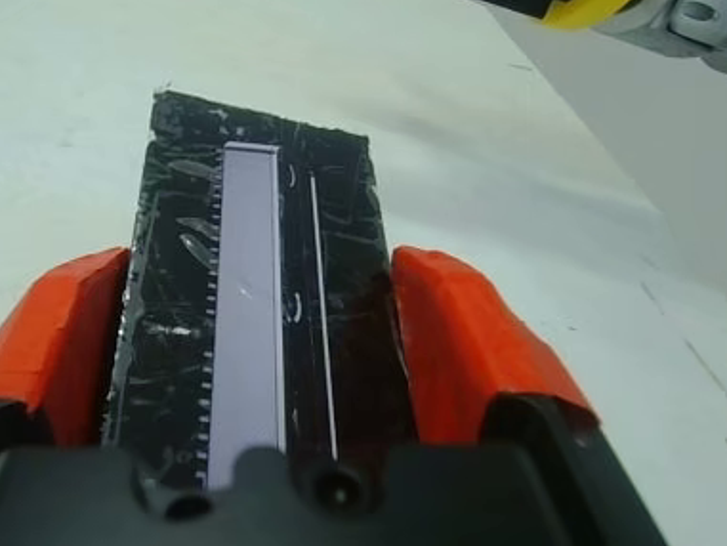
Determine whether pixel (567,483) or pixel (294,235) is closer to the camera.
Pixel (567,483).
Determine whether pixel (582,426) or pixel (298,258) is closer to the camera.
Pixel (582,426).
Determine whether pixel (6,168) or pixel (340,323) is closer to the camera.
Pixel (340,323).
